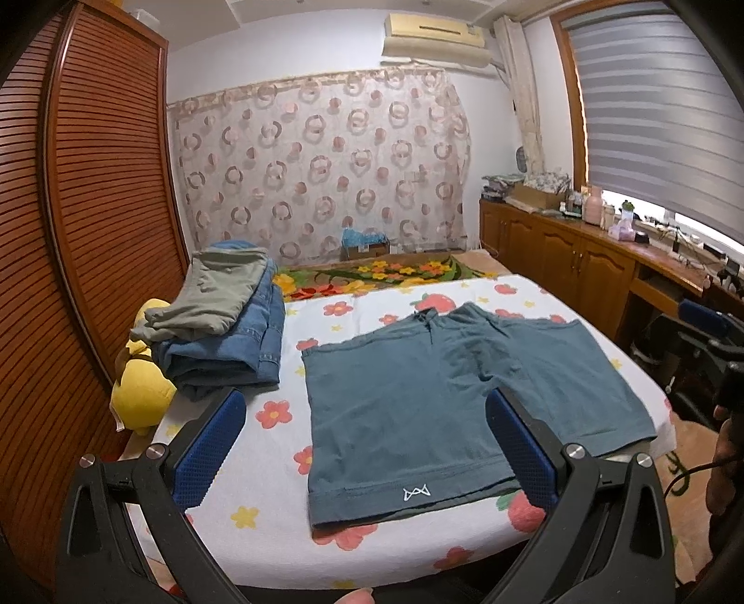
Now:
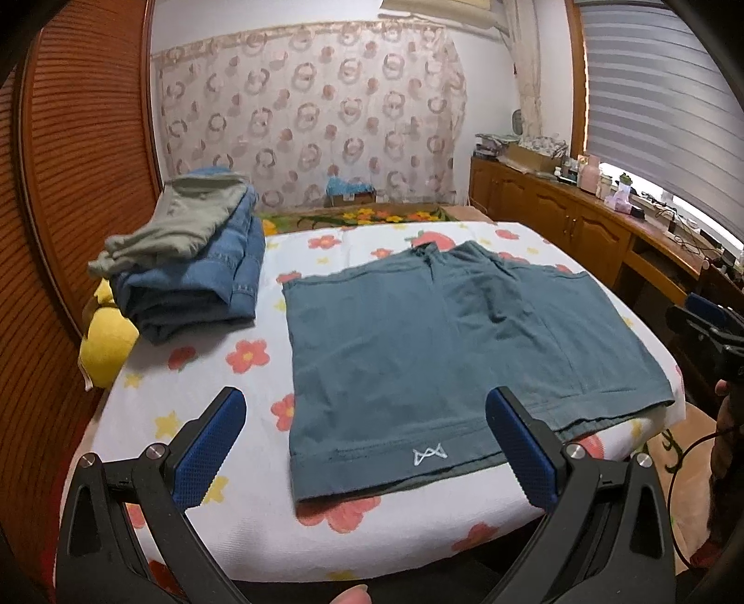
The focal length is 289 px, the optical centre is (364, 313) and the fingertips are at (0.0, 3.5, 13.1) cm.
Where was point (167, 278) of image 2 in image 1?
[204, 350]
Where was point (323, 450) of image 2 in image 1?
[333, 488]
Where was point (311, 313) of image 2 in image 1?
[326, 378]
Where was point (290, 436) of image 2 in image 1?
[308, 478]
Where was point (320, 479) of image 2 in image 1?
[330, 509]
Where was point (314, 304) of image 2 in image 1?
[328, 370]
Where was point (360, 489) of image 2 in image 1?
[361, 517]
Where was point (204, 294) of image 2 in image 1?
[235, 363]
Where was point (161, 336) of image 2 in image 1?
[197, 395]
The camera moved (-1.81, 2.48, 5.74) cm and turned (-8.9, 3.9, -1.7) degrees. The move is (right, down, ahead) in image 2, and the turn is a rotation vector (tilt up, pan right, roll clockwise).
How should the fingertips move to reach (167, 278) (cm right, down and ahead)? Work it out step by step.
Match in image 1: (204, 350)
Lens distortion: too large to triangulate
Depth ≈ 21.5 cm
Right of the camera ≈ -17.8 cm
Down from the camera ≈ -3.2 cm
From the fingertips = (right, down, depth) - fingertips = (-17.8, -3.2, 21.5) - (0.0, 3.5, 13.1) = (-17.8, -6.7, 8.4) cm
Would the fingertips close on that exact spot? no
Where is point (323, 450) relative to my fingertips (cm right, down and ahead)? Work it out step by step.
Match in image 1: (333, 488)
Lens distortion: too large to triangulate
Depth ≈ 16.7 cm
Right of the camera ≈ -2.6 cm
Down from the camera ≈ 8.7 cm
From the fingertips = (right, down, depth) - fingertips = (-2.6, 8.7, 16.7) - (0.0, 3.5, 13.1) = (-2.6, 5.2, 3.6) cm
Would the fingertips close on that exact spot? no
